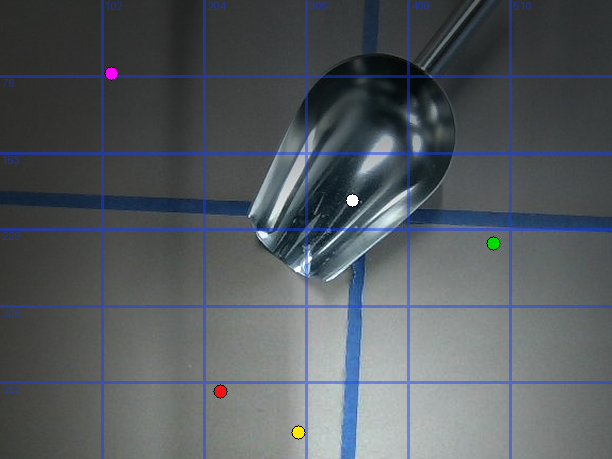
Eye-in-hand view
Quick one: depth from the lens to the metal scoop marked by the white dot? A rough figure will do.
31 centimetres
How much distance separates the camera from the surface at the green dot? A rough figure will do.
33 centimetres
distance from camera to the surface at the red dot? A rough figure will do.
34 centimetres
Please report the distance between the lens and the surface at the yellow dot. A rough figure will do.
34 centimetres
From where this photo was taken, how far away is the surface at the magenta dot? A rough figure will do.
35 centimetres
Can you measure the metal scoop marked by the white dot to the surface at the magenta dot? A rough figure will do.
19 centimetres
